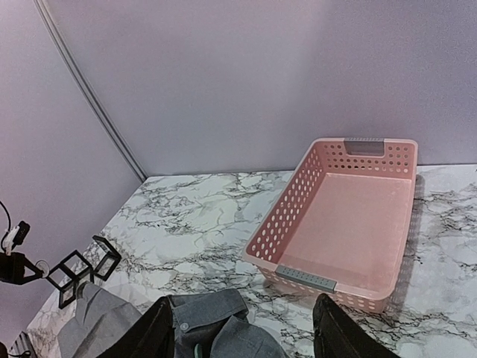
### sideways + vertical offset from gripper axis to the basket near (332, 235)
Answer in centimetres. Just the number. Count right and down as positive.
(15.5, 16.8)

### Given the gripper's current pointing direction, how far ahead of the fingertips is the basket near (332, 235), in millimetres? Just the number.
260

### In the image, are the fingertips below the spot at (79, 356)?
no

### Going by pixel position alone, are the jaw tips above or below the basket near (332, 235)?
below

